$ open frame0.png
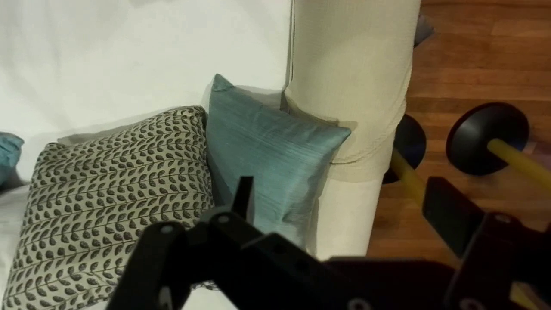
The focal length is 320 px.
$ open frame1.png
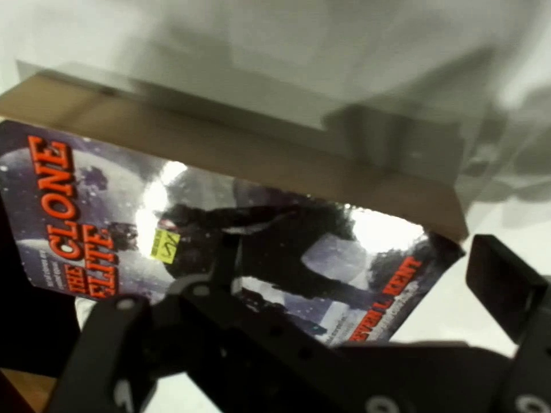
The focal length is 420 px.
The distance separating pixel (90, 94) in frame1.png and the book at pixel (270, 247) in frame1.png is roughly 4 in.
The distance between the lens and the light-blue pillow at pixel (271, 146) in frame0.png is 27 in.
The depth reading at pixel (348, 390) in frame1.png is 3 in.
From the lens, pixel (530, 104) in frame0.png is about 52 in away.
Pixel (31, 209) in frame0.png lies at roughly 24 in from the camera.
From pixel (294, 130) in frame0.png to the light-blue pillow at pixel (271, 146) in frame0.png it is 2 in.
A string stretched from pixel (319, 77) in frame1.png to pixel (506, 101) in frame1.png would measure 3 in.
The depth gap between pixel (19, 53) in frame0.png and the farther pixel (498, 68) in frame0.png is 19 in.
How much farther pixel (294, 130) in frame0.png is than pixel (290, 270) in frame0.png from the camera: 23 in.
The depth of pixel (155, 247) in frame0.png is 4 in.
